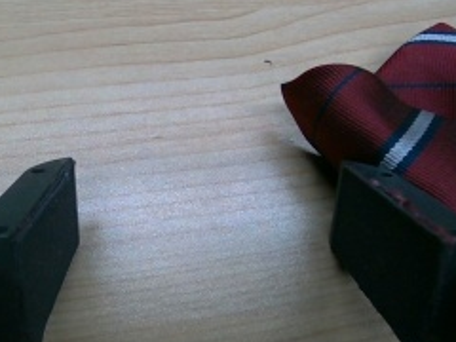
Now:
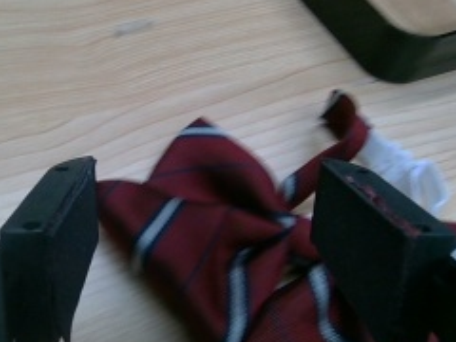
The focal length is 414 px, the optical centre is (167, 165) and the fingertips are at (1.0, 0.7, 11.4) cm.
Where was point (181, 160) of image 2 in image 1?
[418, 72]
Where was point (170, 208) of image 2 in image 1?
[423, 120]
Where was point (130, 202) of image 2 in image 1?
[371, 102]
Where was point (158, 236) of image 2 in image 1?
[414, 151]
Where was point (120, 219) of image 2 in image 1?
[359, 122]
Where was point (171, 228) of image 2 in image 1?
[431, 146]
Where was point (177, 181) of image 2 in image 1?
[419, 95]
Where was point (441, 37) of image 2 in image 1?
out of view
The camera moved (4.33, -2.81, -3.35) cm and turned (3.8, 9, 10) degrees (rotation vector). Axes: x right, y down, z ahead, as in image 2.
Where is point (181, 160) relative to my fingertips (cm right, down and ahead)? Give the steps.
Same point in image 1: (418, 72)
Lens distortion: small
Without the rotation = (418, 72) rotated by (-3.8, -9, -10) degrees = (318, 73)
Shift in x = 318 - 181 = 137 px
Pixels from centre = 318 - 167 = 151 px
Depth = (focal length * move right - pixels from centre * move ahead) / shift = (414 * 4.33 - 151 * (-3.35)) / 137 = (1792.62 - (-505.85)) / 137 = 2298.47 / 137 = 16.8 cm
Right of the camera = (x - centre x) * depth / focal length = (181 - 167) * 16.8 / 414 = 0.6 cm
Down from the camera = (y - centre y) * depth / focal length = (160 - 165) * 16.8 / 414 = -0.2 cm
Offset = (right, down, depth) - fingertips = (0.6, -0.2, 16.8) - (1.0, 0.7, 11.4) = (-0.4, -0.9, 5.4) cm
Would the fingertips close on that exact spot? no
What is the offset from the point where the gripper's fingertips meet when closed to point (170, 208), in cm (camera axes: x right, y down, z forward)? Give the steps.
Same point in image 1: (423, 120)
Lens distortion: small
Without the rotation = (423, 120) rotated by (-3.8, -9, -10) degrees = (331, 115)
Shift in x = 331 - 170 = 161 px
Pixels from centre = 331 - 167 = 164 px
Depth = (focal length * move right - pixels from centre * move ahead) / shift = (414 * 4.33 - 164 * (-3.35)) / 161 = (1792.62 - (-549.4)) / 161 = 2342.02 / 161 = 14.5 cm
Right of the camera = (x - centre x) * depth / focal length = (170 - 167) * 14.5 / 414 = 0.1 cm
Down from the camera = (y - centre y) * depth / focal length = (208 - 165) * 14.5 / 414 = 1.5 cm
Offset = (right, down, depth) - fingertips = (0.1, 1.5, 14.5) - (1.0, 0.7, 11.4) = (-0.9, 0.8, 3.1) cm
Would the fingertips close on that exact spot? no
